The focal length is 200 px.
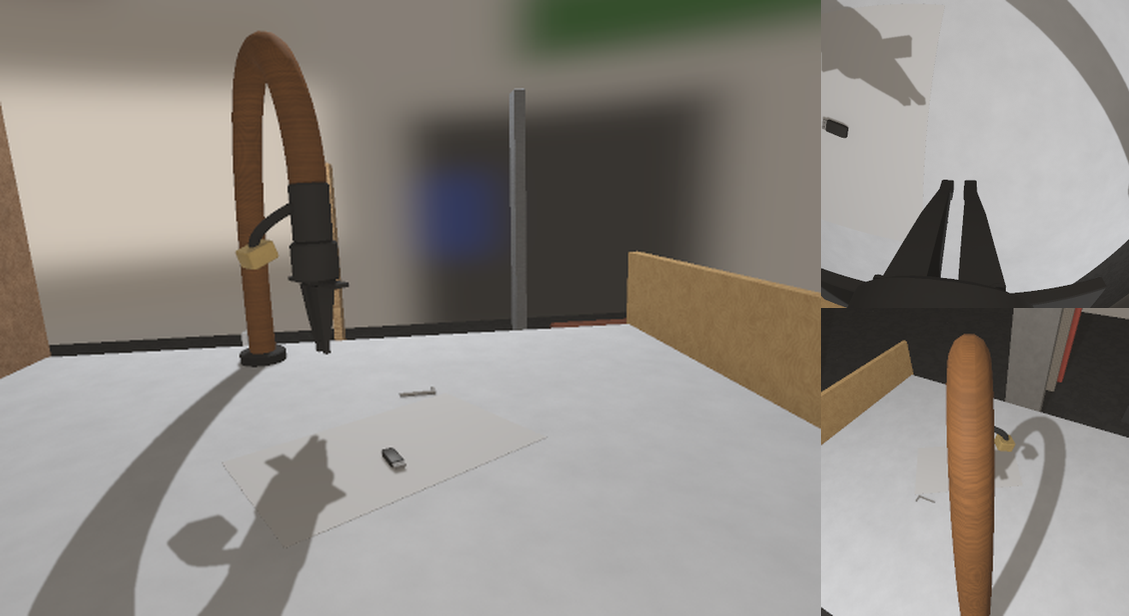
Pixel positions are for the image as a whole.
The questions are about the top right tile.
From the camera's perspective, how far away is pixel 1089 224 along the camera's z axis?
0.296m

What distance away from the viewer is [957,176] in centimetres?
25.5

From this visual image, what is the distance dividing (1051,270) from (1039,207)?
0.182 metres

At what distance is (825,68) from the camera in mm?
197

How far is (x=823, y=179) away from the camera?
0.254 metres

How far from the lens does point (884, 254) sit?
1.018 feet

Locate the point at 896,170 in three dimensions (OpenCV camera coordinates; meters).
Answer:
(-0.106, 0.022, 0.250)

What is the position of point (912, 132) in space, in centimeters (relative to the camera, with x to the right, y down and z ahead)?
(-7.5, -2.7, 23.3)

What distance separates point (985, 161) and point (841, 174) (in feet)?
0.710

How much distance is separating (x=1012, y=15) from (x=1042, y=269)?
0.425 meters

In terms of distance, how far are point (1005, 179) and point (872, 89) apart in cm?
20.6

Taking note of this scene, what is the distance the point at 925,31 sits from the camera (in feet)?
0.628

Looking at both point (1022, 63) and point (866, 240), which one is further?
point (866, 240)

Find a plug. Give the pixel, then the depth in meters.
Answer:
(834,128), 0.220 meters

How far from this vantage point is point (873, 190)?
0.261m

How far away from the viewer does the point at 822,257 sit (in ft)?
1.076

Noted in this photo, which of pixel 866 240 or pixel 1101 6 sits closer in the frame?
pixel 1101 6

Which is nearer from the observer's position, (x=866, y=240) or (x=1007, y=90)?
(x=1007, y=90)
